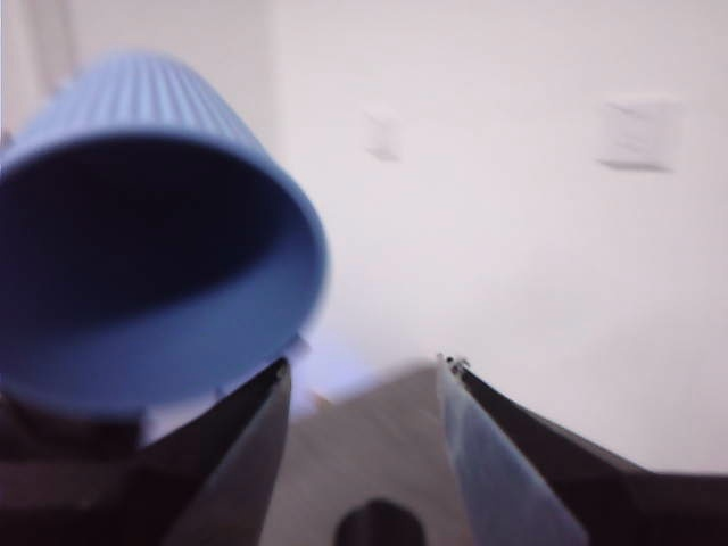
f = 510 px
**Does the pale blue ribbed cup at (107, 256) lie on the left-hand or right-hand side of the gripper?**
Left

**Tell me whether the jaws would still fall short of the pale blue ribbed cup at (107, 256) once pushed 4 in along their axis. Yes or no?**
No

